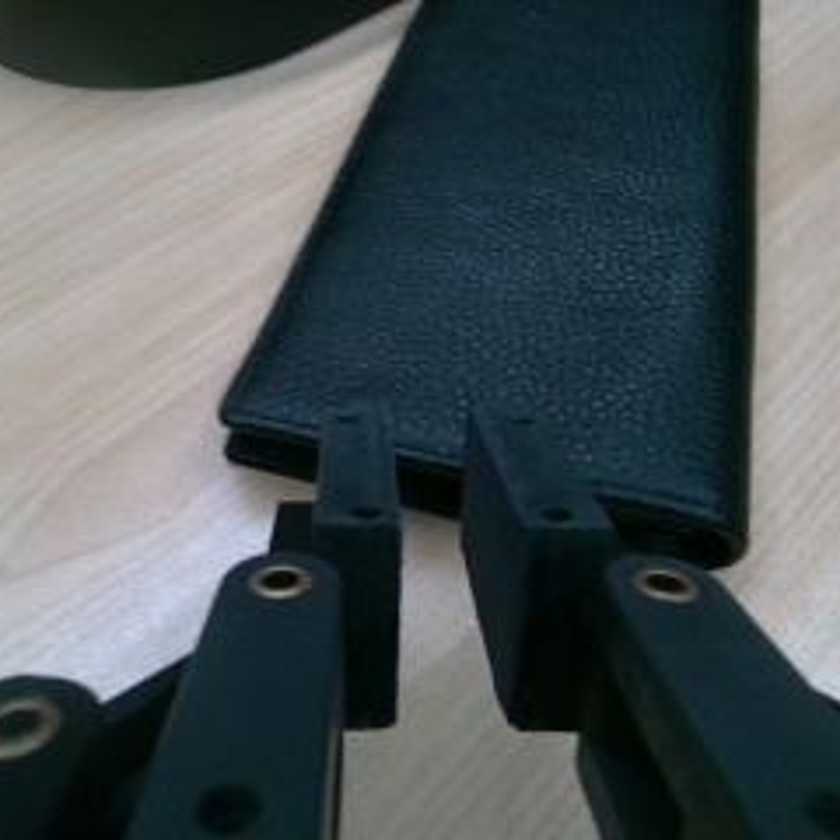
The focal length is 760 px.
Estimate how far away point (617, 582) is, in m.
0.07
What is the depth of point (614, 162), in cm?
17.4
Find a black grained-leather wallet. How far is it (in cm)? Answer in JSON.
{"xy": [519, 281], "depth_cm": 15.6}
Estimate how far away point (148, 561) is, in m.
0.14
